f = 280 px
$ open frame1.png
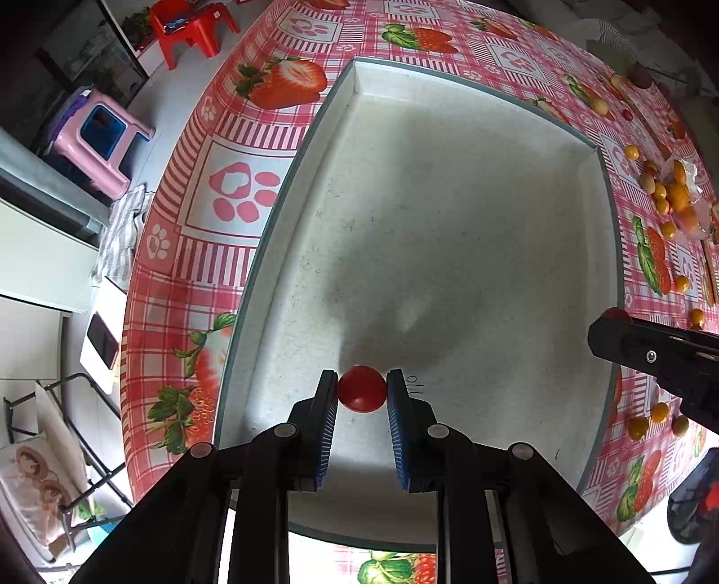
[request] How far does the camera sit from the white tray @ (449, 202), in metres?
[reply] 0.157
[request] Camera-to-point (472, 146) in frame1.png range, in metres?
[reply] 0.167
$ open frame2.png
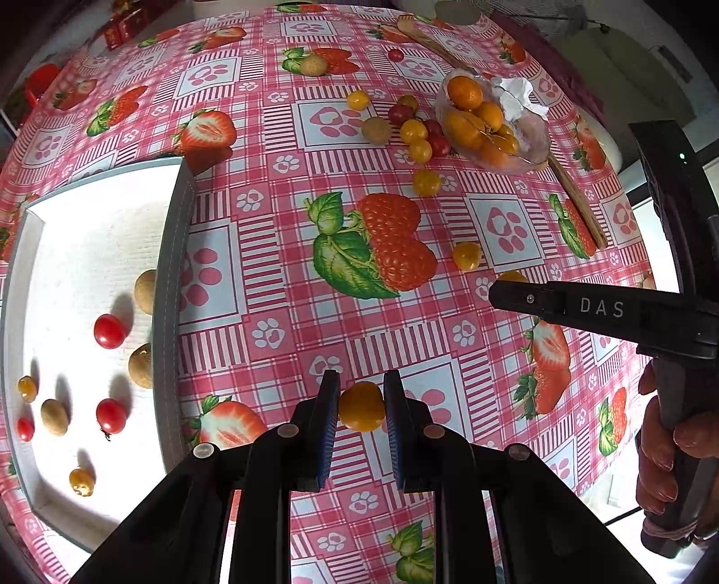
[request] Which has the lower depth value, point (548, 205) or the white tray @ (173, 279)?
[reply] white tray @ (173, 279)
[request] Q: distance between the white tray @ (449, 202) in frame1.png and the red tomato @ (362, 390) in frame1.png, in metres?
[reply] 0.121
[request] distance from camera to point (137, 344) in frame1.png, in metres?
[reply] 0.102
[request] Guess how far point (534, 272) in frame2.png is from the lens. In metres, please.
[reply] 0.214
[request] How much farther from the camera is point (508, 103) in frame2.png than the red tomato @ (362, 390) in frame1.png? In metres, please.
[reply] 0.111
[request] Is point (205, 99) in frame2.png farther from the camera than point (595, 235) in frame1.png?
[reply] yes
